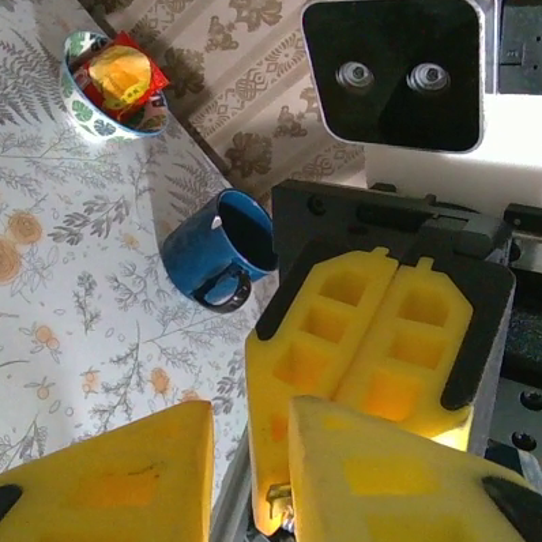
Prompt: sideways + vertical offset from gripper axis to the padlock at (277, 501)
I need it in cm. Just the number. Use signs: + is left and down.
Response: (-0.5, 1.7)

